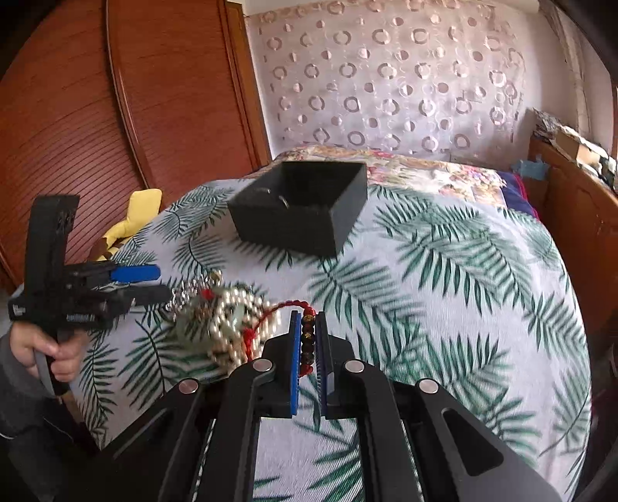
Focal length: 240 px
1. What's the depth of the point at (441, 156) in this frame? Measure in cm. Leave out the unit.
165.6
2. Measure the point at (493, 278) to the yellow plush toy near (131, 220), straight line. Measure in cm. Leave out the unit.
79.8
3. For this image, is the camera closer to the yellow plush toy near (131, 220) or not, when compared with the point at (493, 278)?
no
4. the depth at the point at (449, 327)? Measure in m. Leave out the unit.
0.159
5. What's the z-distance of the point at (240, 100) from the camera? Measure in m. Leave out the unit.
1.110
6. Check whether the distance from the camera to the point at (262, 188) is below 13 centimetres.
no
